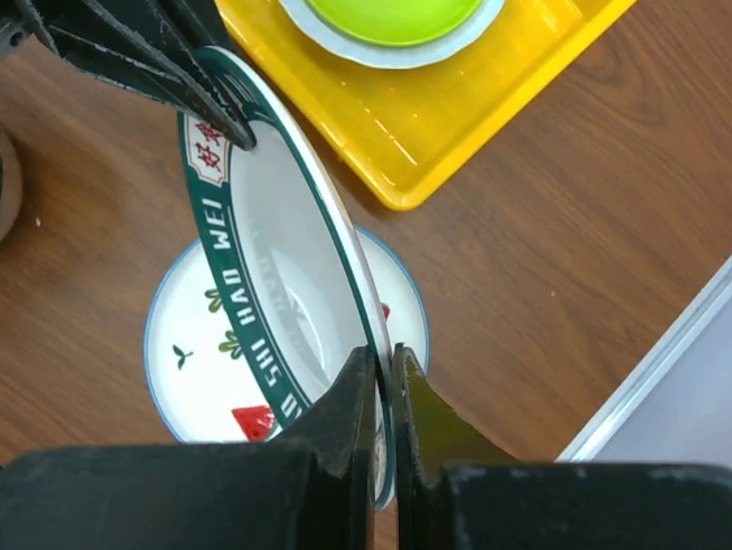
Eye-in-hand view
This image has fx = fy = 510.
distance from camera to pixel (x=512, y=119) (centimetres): 42
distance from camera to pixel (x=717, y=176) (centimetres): 43
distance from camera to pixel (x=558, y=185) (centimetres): 42
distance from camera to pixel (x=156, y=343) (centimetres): 37
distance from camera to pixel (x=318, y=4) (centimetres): 36
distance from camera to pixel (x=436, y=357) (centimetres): 42
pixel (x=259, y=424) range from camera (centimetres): 39
